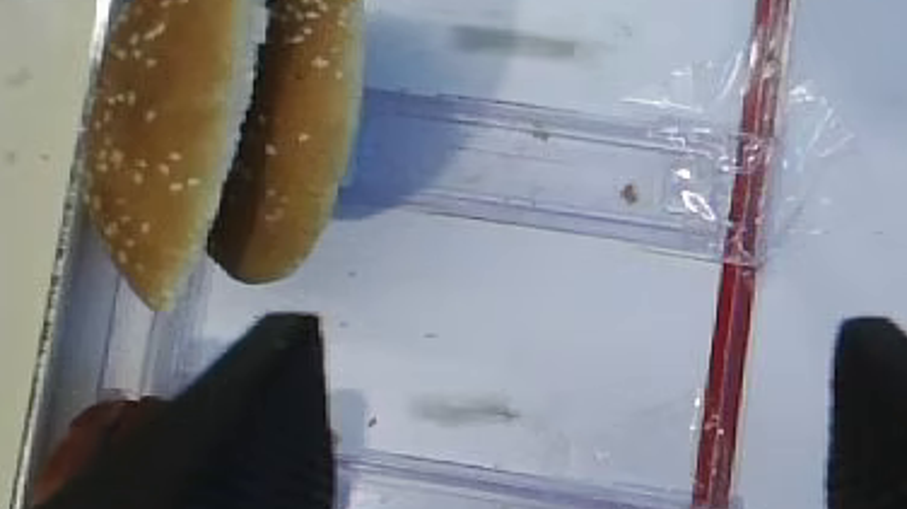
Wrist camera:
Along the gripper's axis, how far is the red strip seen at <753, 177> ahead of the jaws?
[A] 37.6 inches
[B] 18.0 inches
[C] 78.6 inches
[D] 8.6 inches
[D]
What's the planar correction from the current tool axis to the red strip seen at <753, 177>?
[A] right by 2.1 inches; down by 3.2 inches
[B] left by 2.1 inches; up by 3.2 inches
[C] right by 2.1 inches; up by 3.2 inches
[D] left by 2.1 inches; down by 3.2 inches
[A]
